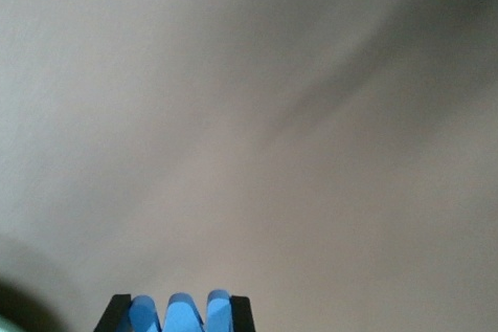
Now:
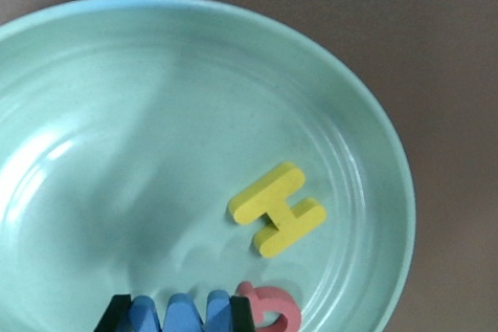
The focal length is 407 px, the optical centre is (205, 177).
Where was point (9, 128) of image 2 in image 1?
out of view
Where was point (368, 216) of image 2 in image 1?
out of view
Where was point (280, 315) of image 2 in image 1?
out of view
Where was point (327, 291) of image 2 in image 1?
out of view
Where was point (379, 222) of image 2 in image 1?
out of view
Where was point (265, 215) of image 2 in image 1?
out of view
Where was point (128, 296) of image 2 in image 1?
on the gripper
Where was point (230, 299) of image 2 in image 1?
on the gripper
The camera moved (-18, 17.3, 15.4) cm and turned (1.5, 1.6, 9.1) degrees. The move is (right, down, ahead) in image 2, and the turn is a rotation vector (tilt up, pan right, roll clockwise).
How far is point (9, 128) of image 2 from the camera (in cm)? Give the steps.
Match in image 1: out of view, so can't triangulate
Depth by eye ≈ 13.8 cm
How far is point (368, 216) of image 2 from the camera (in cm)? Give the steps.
Match in image 1: out of view, so can't triangulate
Depth by eye ≈ 16.7 cm
